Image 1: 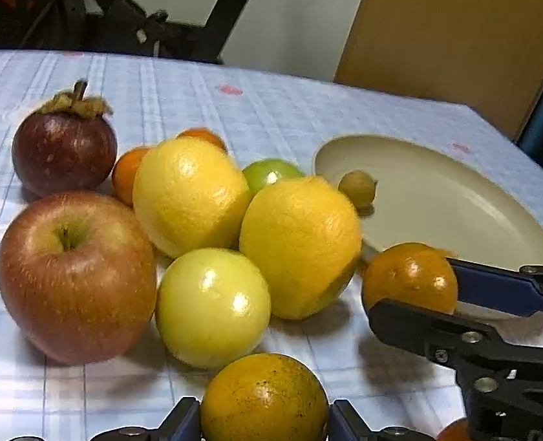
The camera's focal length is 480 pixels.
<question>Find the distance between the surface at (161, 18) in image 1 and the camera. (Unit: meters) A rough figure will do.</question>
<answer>around 0.90 m</answer>
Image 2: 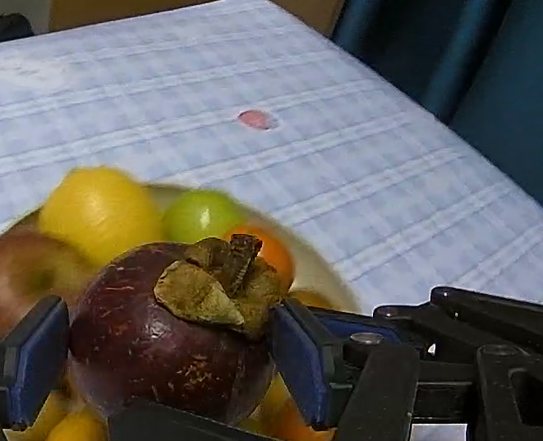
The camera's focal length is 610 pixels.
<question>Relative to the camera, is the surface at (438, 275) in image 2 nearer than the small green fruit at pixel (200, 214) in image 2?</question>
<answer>no</answer>
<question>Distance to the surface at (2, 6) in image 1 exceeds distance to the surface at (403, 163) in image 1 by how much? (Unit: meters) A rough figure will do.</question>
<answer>around 0.67 m</answer>
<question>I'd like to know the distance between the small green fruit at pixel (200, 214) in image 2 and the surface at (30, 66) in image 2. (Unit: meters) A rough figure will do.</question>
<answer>around 0.22 m</answer>
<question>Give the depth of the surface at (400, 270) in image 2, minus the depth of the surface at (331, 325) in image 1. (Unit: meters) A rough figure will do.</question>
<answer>0.16 m</answer>
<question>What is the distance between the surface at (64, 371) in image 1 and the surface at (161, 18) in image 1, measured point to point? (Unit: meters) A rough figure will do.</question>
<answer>around 0.89 m</answer>
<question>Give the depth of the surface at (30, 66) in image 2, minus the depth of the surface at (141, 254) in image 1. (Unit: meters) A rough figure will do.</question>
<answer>0.26 m</answer>
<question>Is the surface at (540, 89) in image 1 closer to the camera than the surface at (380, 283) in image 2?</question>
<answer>no</answer>
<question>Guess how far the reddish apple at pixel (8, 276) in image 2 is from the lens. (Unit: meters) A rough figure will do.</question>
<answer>around 0.22 m</answer>
